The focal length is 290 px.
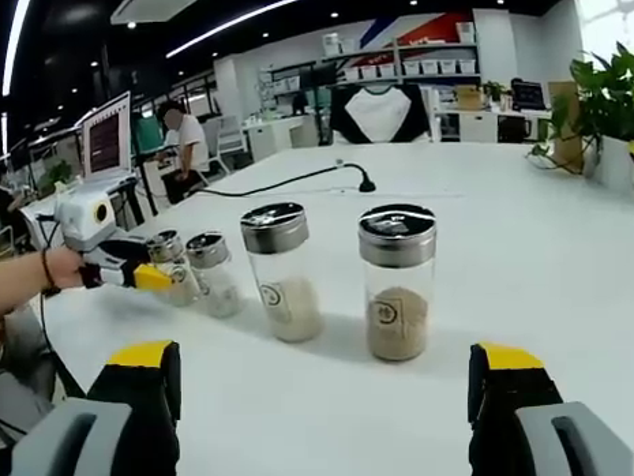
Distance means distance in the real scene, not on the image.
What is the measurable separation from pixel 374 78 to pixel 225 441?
5345 millimetres

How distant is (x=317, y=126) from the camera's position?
165.68 inches

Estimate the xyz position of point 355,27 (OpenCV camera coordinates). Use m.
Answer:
(0.714, -3.992, 4.386)

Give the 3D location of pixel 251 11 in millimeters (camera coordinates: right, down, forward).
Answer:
(-1013, -3350, 3228)

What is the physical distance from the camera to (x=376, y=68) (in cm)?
439.2

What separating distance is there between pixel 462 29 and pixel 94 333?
5.461m

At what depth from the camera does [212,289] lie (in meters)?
0.287

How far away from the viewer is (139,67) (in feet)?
5.062

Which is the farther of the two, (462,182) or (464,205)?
(462,182)

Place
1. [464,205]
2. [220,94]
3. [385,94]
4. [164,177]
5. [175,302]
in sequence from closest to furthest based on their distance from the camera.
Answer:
[175,302], [464,205], [385,94], [164,177], [220,94]

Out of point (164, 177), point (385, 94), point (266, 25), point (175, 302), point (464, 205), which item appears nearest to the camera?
point (175, 302)

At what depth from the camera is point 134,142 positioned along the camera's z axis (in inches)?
62.03

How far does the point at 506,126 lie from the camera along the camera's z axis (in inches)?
101.96

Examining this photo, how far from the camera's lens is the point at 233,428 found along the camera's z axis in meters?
0.180

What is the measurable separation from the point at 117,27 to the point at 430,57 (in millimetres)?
4941

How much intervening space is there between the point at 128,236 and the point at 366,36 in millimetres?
5647

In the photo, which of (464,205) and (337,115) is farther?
(337,115)

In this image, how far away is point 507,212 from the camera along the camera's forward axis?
418mm

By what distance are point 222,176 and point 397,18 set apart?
441.3 centimetres

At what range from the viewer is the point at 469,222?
410 millimetres

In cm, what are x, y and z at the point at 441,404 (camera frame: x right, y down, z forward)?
(9.0, 12.6, 17.4)

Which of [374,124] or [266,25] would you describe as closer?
[374,124]

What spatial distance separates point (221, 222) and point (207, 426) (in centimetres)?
44.3
